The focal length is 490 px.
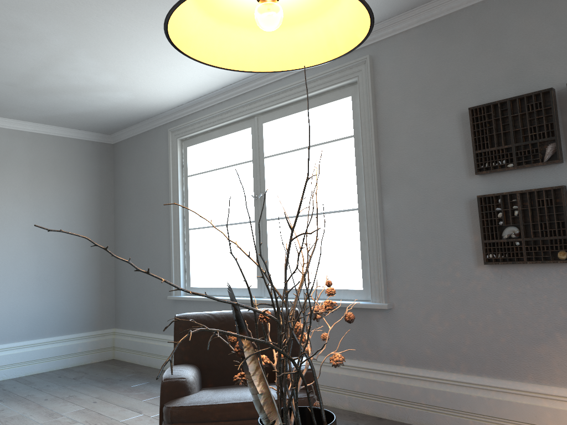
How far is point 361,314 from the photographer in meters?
3.56

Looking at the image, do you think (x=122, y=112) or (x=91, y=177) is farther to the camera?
(x=91, y=177)

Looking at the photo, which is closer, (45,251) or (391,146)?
(391,146)

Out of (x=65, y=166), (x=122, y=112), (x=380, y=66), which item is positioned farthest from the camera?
(x=65, y=166)

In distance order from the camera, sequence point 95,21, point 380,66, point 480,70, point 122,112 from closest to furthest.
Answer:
point 480,70 → point 95,21 → point 380,66 → point 122,112

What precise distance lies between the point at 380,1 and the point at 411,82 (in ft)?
1.87

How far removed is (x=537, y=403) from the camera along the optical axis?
271cm

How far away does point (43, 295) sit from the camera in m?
5.43

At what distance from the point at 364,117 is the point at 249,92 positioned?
1.33 metres

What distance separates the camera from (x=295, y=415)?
109cm

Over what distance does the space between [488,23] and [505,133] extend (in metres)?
0.71

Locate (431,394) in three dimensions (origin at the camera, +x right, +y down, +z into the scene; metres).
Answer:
(0.94, 1.18, 3.12)

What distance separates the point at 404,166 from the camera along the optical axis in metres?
3.37

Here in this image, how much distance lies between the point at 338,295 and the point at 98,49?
2597 millimetres

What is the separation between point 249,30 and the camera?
54.6 inches

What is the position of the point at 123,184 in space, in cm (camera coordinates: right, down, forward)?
(-195, -30, 600)

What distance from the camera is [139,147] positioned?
5786 mm

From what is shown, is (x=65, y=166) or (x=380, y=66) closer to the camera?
(x=380, y=66)

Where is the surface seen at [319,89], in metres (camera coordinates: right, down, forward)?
(0.29, -0.95, 3.90)

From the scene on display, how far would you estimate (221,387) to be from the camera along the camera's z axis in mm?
2904

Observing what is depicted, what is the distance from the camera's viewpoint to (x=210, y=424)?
231 centimetres

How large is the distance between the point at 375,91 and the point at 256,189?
1433mm

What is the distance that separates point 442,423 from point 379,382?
484 millimetres
